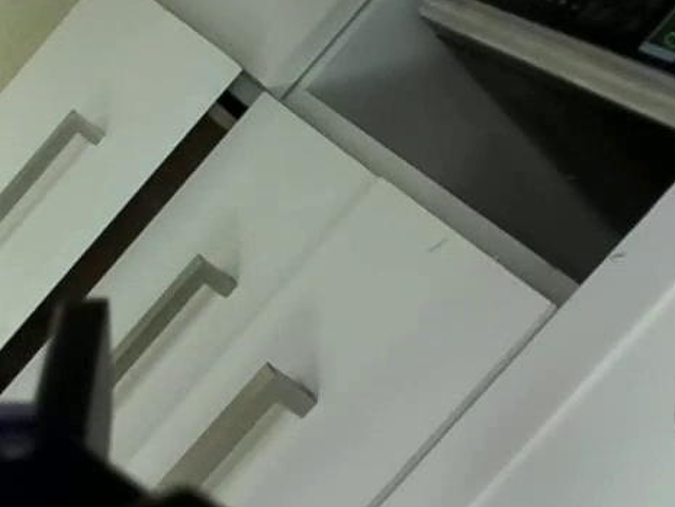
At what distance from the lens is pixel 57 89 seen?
3.380 ft

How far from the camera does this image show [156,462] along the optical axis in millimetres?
602

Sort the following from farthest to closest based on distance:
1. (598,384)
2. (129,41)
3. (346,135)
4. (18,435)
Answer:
(129,41) → (346,135) → (598,384) → (18,435)

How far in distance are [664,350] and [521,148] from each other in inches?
19.53

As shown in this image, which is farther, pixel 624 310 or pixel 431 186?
pixel 431 186

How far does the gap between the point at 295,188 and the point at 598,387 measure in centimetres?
30.7

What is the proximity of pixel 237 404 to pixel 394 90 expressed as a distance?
39.5 cm

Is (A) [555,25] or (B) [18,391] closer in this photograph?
(A) [555,25]

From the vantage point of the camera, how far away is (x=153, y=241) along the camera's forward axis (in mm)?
805

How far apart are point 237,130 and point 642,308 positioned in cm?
42.8

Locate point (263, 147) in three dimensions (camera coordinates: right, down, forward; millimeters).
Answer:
(-55, -78, 782)

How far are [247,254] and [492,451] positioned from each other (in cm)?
28.3

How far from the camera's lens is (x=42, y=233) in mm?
867

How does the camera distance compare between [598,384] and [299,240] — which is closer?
[598,384]

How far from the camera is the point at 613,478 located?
19.59 inches

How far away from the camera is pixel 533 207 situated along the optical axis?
988 millimetres

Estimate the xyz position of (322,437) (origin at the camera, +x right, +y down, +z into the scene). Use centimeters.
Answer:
(-0.8, 9.1, 53.2)

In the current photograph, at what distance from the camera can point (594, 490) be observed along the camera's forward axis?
19.51 inches

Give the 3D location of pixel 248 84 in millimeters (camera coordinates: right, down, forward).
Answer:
(-71, -134, 840)

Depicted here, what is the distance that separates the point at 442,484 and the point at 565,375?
7.0cm

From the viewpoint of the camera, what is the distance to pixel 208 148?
2.791ft

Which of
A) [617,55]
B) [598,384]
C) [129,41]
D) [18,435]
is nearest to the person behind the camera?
[18,435]

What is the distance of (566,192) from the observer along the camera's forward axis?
3.265 feet
